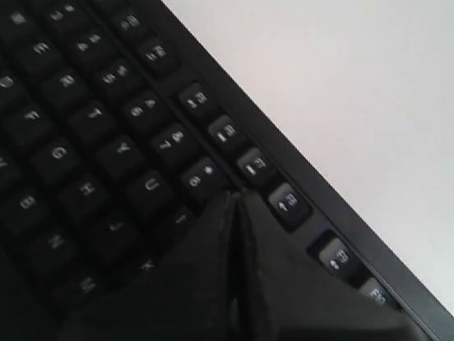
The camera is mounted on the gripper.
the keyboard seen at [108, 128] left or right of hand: left
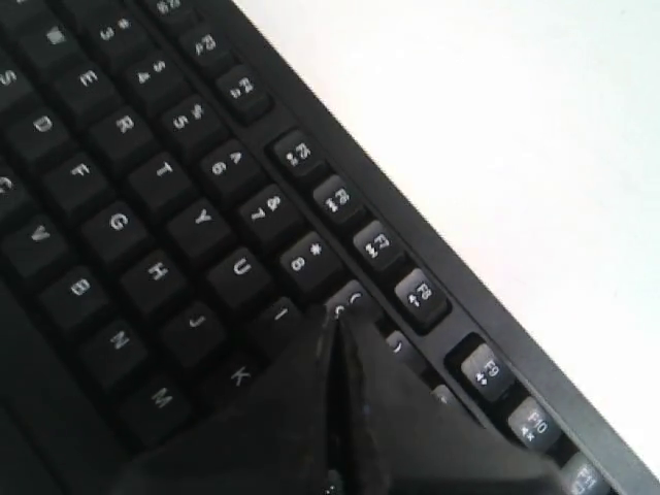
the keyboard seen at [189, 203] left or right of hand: left
